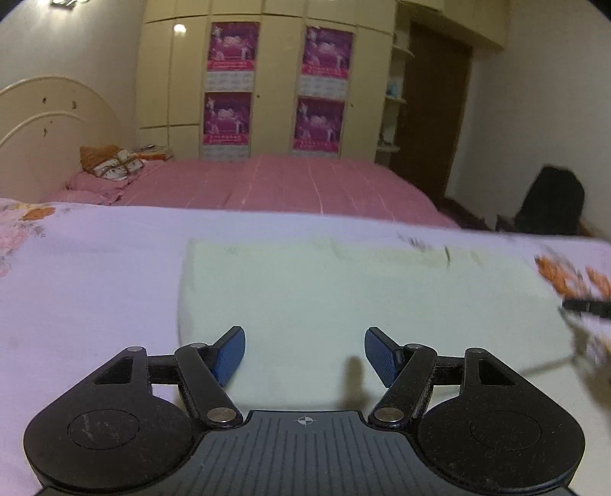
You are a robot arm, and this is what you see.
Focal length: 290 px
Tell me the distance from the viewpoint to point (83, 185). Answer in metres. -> 1.084 metres
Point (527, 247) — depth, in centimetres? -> 35.3 centimetres
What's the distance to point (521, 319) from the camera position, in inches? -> 8.3 inches
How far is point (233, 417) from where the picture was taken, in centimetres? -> 6.1 centimetres
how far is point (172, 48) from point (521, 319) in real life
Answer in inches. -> 101.1 inches
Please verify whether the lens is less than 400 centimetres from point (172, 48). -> yes
